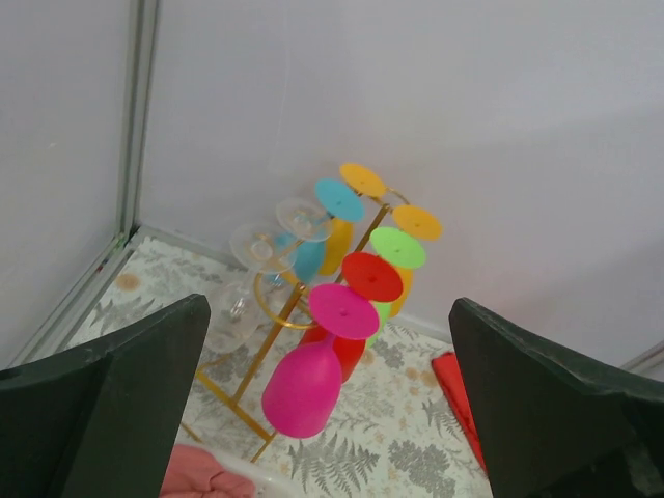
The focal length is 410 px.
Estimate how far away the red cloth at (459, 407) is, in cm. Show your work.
Physical size ~ 20.2 cm
Endpoints: (442, 355), (476, 457)
Size in the image = sqrt((476 - 442)**2 + (457 - 355)**2) = 108 px
Depth = focal length * physical size / size in the image = 410 * 20.2 / 108 = 76.7 cm
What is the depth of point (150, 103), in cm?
65.0
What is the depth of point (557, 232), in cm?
74.8
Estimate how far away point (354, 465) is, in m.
0.642
